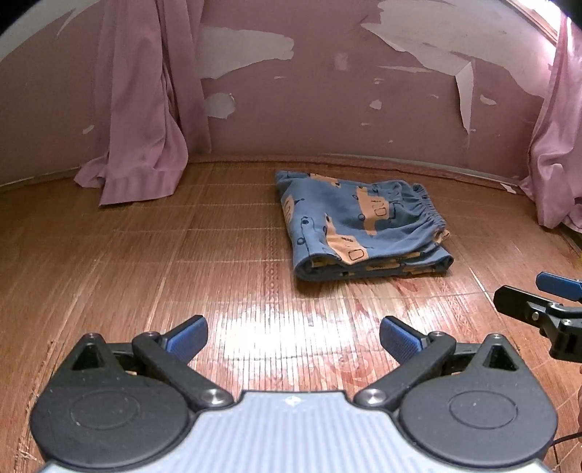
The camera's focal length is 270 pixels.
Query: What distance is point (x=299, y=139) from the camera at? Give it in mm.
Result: Around 615 mm
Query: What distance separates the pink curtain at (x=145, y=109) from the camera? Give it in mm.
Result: Around 436 mm
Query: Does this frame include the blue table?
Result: Nope
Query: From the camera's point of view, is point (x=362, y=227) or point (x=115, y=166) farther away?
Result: Point (x=115, y=166)
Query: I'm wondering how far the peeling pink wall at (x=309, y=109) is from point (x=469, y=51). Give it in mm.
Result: Around 478 mm
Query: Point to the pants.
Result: (x=359, y=227)
